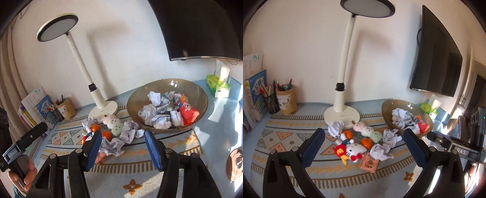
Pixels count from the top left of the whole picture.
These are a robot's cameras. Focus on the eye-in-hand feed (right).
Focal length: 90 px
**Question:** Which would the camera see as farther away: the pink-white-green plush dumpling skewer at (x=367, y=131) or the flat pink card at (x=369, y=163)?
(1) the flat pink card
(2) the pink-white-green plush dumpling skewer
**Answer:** (2)

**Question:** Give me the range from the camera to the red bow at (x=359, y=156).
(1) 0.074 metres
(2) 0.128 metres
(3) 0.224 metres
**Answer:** (3)

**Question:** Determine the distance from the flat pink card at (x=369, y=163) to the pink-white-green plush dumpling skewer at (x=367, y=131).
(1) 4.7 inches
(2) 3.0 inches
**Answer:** (1)

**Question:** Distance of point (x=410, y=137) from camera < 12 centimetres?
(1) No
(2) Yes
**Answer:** (2)

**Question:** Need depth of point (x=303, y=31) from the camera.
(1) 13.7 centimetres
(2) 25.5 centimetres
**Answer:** (2)

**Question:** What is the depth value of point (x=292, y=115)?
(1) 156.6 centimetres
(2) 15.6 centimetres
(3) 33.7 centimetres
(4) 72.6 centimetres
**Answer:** (3)

